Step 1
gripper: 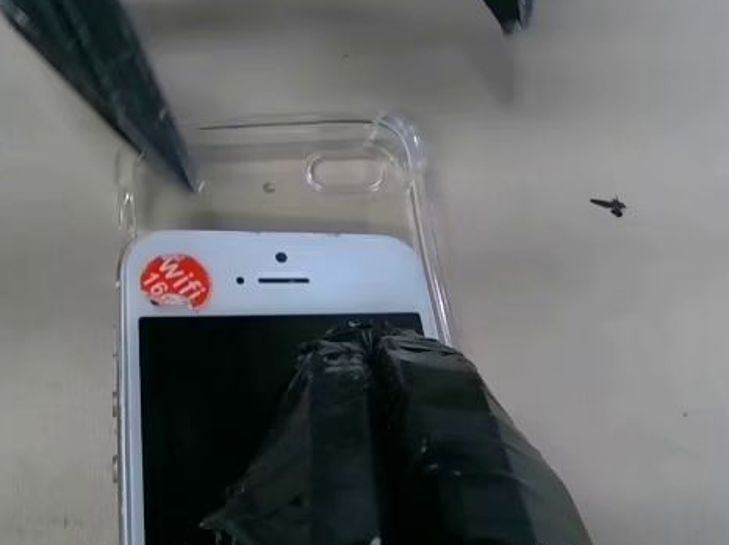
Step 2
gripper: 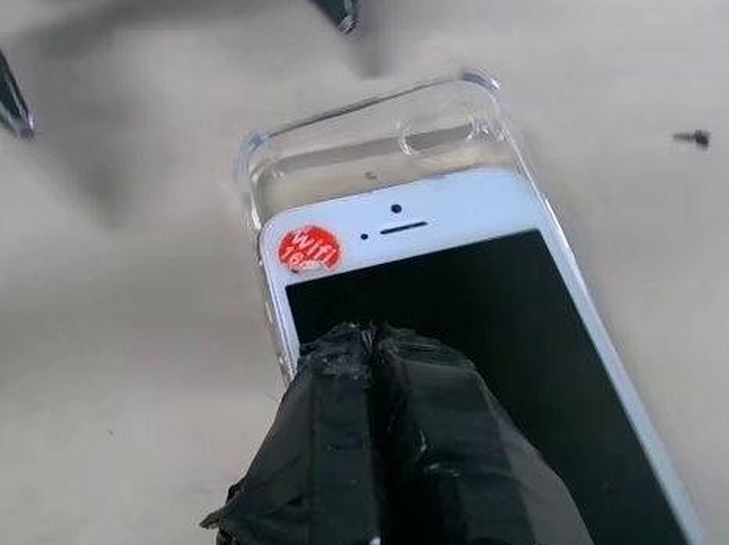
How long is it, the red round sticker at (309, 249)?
0.012 meters
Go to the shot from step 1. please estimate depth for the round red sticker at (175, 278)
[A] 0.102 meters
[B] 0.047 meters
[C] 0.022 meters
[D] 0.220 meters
[A] 0.102 meters
